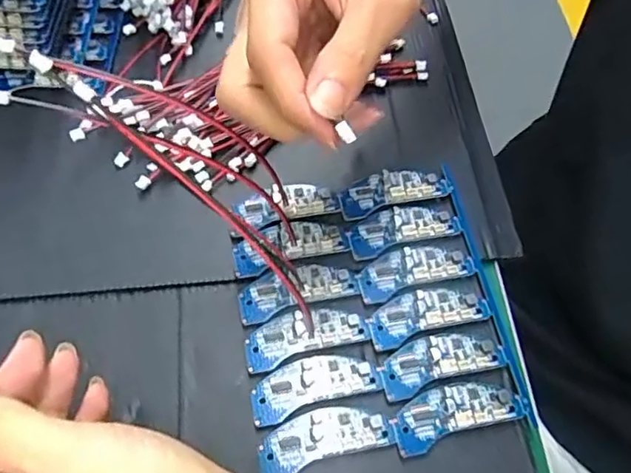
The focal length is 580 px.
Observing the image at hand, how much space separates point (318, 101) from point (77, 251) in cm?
18.7

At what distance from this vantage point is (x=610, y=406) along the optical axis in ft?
1.351

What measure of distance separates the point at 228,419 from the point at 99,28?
0.948 ft

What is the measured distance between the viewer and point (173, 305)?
0.314 meters

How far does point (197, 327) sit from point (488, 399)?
0.153 meters

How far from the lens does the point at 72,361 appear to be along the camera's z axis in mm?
236

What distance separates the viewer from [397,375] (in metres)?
0.289

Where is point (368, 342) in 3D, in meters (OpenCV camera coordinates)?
(0.027, 0.055, 0.299)

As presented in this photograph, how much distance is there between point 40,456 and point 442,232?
229mm

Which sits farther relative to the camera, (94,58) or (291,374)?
(94,58)

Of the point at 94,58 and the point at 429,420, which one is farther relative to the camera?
the point at 94,58

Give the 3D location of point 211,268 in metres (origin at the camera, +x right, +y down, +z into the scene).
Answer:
(-0.057, 0.018, 0.322)

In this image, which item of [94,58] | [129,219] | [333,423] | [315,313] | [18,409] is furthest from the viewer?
[94,58]

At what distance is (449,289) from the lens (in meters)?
0.312

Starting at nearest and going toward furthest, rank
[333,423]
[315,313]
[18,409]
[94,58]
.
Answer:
[18,409]
[333,423]
[315,313]
[94,58]

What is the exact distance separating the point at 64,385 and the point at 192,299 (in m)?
0.093

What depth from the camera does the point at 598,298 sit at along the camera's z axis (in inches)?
15.90

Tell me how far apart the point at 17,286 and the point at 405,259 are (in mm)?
209

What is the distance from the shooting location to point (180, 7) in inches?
15.97

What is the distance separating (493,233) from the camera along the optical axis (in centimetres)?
33.8

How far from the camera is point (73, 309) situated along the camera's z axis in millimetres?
310

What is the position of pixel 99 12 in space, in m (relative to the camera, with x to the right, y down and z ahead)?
(-0.152, -0.158, 0.418)

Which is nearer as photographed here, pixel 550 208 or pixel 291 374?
pixel 291 374
